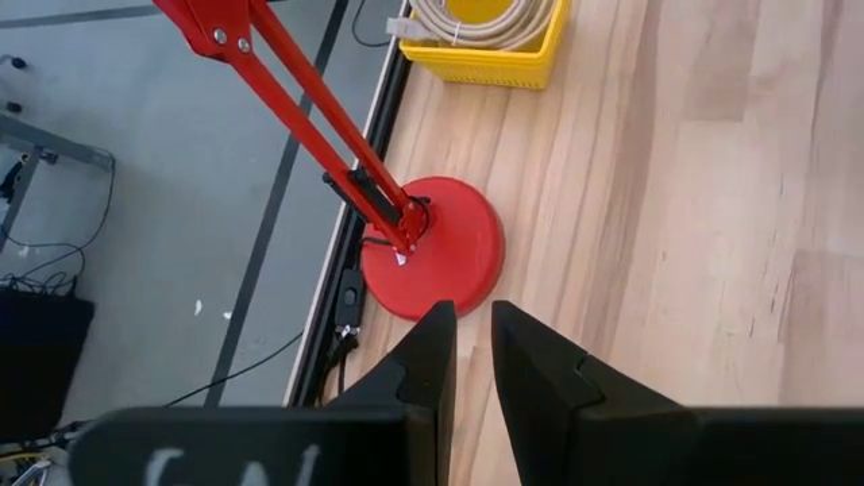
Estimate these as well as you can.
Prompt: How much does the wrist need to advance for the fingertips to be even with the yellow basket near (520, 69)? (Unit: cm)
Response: The yellow basket near (520, 69): 34.3 centimetres.

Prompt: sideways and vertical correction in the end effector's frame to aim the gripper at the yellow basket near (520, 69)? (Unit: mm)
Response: Move the gripper 68 millimetres to the right and 72 millimetres up.

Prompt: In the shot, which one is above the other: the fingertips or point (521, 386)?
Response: In the shot, the fingertips are above point (521, 386).

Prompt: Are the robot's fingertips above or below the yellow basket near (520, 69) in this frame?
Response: In the frame, the robot's fingertips are below the yellow basket near (520, 69).

